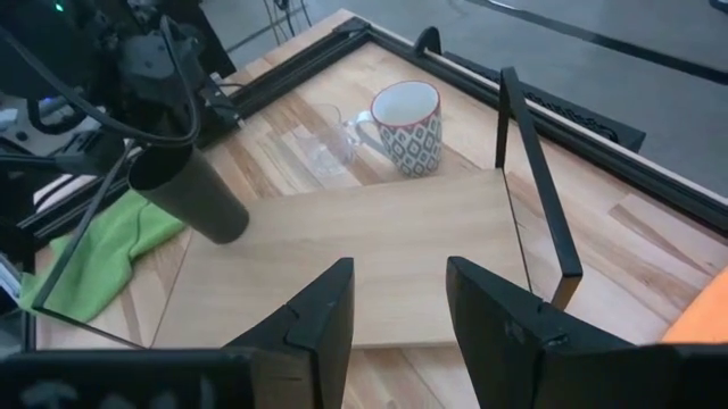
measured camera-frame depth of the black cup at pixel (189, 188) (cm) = 37.5
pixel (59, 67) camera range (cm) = 24.7
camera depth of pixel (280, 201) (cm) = 48.8
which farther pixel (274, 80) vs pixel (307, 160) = pixel (274, 80)
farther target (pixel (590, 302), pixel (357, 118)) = pixel (357, 118)
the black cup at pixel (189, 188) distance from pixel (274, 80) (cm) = 43.1
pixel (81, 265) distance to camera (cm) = 55.6
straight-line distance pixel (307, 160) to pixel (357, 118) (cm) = 11.1
